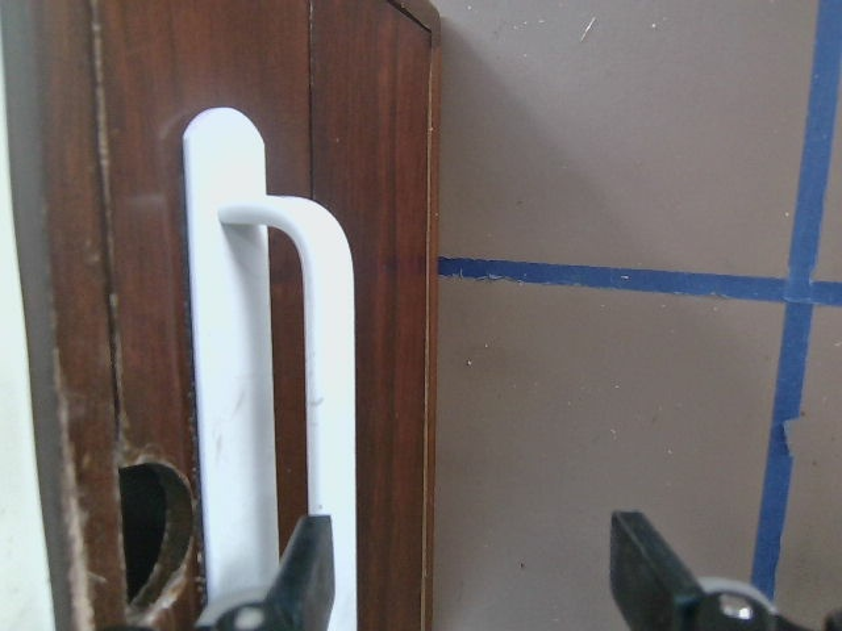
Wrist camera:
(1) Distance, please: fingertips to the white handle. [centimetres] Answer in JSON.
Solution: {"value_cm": 10.3}
